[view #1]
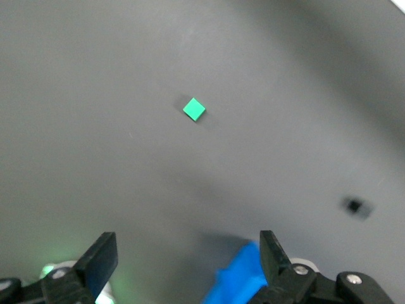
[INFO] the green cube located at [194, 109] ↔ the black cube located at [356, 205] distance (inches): 18.7
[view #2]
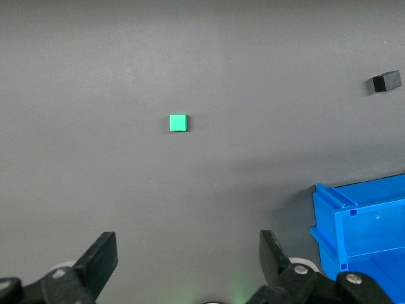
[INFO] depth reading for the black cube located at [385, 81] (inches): 21.3
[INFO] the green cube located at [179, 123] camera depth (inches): 22.4
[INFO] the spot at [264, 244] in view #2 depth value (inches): 5.4
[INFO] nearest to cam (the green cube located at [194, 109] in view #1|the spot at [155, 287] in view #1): green cube located at [194, 109] in view #1
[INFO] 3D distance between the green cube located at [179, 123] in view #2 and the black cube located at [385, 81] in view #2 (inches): 18.5
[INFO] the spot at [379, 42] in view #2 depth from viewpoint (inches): 21.4
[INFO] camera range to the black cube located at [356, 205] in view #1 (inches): 24.3
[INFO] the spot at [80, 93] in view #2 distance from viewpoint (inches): 22.3
